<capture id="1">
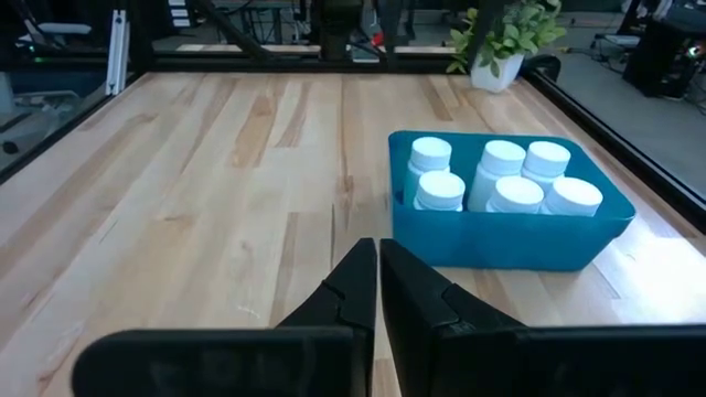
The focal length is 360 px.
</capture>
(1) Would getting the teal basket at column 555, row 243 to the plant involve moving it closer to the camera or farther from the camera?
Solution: farther
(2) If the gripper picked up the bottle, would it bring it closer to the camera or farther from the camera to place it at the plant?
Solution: farther
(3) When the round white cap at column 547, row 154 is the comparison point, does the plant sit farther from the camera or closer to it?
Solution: farther
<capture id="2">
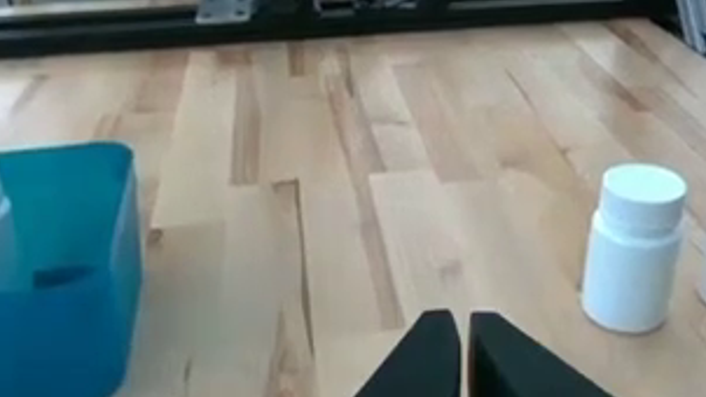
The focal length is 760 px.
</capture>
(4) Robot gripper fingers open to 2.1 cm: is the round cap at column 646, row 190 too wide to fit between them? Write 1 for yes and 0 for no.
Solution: 1
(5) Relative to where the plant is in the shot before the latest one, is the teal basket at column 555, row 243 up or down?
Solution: down
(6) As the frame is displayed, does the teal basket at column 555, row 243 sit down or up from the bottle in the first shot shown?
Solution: down
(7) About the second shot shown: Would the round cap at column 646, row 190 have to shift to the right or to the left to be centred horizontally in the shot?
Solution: left
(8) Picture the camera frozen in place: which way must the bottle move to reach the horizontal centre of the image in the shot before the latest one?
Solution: left
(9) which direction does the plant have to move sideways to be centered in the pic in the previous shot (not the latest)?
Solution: left
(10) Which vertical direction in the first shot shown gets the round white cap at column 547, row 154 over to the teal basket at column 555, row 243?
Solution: down
